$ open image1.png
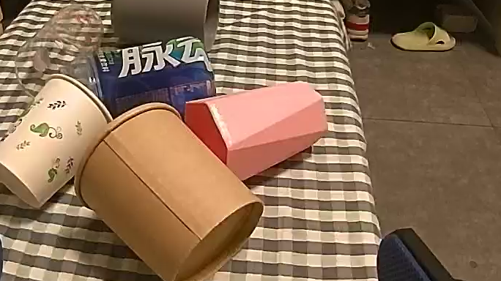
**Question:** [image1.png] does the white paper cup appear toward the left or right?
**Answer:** Left

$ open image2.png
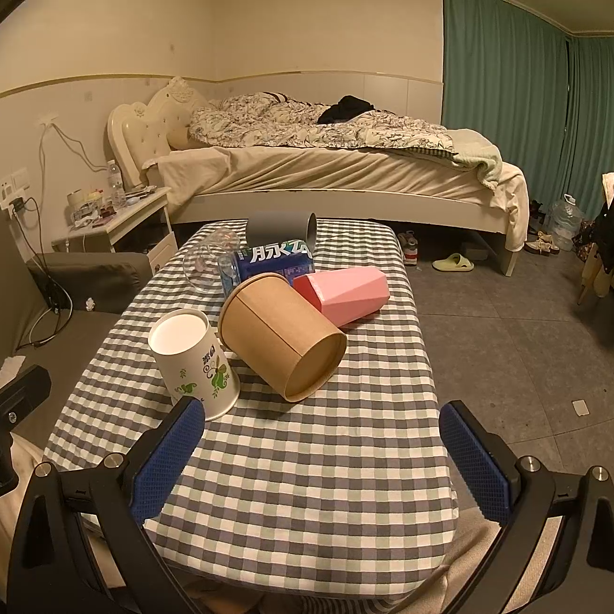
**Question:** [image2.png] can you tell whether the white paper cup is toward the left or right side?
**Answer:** Left

